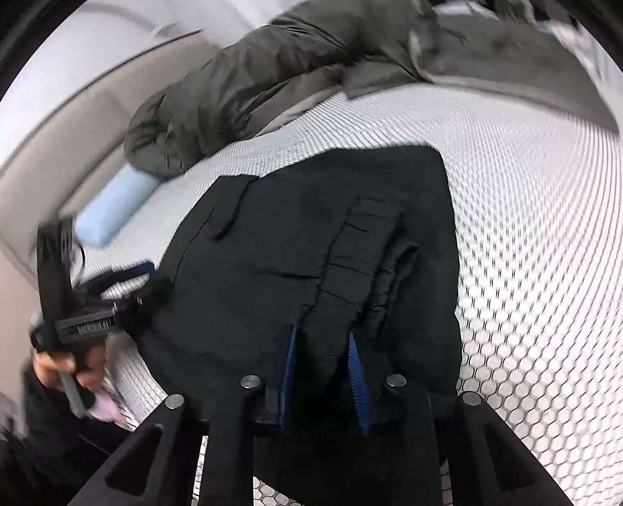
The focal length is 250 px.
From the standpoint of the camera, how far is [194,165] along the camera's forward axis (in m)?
0.701

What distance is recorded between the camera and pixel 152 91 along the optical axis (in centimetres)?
90.5

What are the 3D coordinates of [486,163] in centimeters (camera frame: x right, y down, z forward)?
(17.1, -9.2, 19.4)

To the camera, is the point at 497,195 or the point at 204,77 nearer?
the point at 497,195

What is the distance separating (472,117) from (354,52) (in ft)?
1.372

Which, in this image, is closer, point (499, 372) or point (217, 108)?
point (499, 372)

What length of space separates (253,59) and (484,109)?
55.7cm

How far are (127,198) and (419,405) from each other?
0.915m

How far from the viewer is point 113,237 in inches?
25.70

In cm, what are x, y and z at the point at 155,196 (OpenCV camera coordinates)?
(-50.4, -18.7, 69.1)

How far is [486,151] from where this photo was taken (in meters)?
0.208

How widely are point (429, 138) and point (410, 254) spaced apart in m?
0.213

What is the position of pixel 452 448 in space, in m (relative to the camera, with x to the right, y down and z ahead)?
(0.040, 0.055, 0.047)

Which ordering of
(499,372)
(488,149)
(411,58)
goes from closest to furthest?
1. (499,372)
2. (488,149)
3. (411,58)

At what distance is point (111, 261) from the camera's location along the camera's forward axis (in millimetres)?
520

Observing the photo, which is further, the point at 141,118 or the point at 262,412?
the point at 141,118

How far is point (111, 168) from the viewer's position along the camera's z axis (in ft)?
2.520

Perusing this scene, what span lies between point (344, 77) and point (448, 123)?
394mm

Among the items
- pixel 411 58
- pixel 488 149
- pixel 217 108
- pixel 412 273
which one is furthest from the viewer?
pixel 217 108

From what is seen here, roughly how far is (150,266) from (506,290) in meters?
0.384

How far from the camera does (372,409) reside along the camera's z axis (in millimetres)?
62

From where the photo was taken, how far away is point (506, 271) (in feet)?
0.400

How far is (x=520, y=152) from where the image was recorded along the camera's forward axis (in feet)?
0.606
